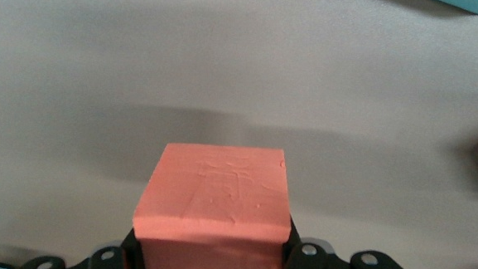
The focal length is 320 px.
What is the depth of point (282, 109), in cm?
24.5
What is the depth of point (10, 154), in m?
0.280
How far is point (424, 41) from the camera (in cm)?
22.0
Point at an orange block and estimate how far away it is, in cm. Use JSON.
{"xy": [211, 219], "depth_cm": 11.8}
